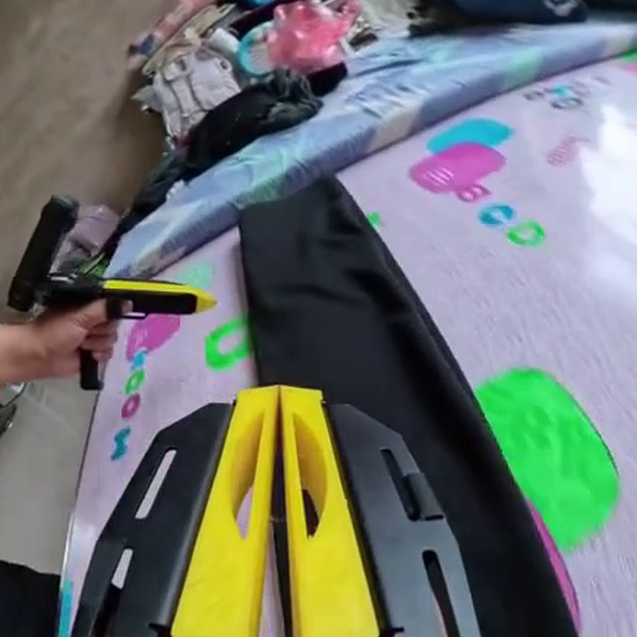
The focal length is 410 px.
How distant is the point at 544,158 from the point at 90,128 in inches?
112.86

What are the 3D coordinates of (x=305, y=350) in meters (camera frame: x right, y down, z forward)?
(-0.014, 0.033, 0.435)

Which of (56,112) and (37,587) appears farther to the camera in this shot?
(56,112)

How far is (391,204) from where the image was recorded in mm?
605

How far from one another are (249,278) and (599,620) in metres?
0.519

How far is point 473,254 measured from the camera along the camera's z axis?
1.475ft

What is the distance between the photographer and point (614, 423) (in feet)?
0.838

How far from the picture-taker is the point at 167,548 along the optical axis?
64 millimetres

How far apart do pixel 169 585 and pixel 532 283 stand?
0.409 metres

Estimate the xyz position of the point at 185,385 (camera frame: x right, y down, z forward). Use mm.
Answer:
(-170, 83, 503)

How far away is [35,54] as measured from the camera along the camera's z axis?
83.25 inches

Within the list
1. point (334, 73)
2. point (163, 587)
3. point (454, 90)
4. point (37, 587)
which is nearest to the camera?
point (163, 587)

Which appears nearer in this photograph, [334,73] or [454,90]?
[454,90]

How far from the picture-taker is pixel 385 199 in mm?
622

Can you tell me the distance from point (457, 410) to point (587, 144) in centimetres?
47.7

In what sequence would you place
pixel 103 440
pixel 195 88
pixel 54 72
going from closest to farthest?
1. pixel 103 440
2. pixel 195 88
3. pixel 54 72

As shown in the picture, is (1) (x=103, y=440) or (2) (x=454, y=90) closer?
(1) (x=103, y=440)

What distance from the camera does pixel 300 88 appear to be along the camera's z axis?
1.047m

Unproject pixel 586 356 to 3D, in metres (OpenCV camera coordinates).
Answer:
(0.220, 0.022, 0.303)

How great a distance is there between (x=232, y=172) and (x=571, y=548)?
36.14 inches

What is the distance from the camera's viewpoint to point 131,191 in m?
2.671

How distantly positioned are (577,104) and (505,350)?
0.572 metres

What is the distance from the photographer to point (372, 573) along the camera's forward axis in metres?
0.064
